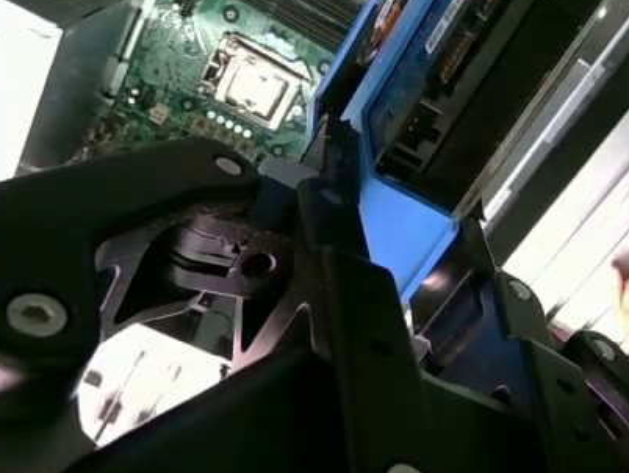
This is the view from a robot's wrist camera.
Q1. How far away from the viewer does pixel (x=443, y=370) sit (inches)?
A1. Looks like 4.9 in.

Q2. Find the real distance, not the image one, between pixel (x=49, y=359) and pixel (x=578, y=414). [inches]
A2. About 2.8 in, straight-line.

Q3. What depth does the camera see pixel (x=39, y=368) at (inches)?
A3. It's roughly 2.5 in from the lens.

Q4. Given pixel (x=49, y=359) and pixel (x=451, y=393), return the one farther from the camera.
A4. Pixel (x=451, y=393) is more distant.

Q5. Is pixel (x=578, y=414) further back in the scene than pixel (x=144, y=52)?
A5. nope

